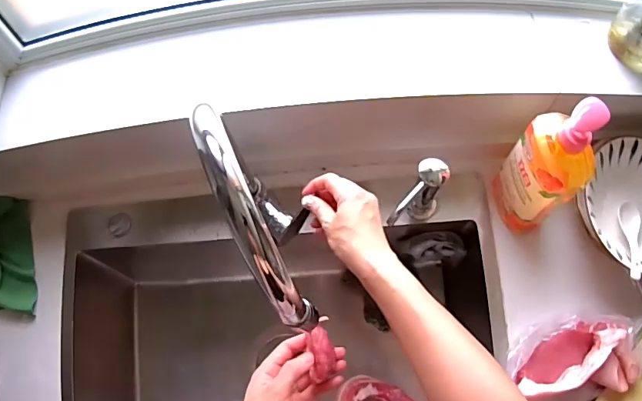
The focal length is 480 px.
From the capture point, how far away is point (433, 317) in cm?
40.0

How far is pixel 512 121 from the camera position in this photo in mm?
620

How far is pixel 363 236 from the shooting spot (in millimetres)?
476

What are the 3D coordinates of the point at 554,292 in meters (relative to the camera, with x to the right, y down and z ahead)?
(0.319, 0.121, 0.583)

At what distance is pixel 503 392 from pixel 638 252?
15.00 inches

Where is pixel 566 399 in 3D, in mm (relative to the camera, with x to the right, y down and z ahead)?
(335, 262, 537)

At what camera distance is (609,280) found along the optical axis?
592 millimetres

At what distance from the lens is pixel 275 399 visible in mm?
427

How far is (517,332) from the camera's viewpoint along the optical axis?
23.14 inches

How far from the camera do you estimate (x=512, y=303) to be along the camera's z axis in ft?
1.97

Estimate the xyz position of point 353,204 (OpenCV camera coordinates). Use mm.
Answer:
(34, 4, 497)

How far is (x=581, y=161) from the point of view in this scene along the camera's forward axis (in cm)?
50.1

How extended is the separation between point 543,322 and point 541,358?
5.0cm

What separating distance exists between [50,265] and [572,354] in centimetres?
78.1

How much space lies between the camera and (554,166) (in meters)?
0.48
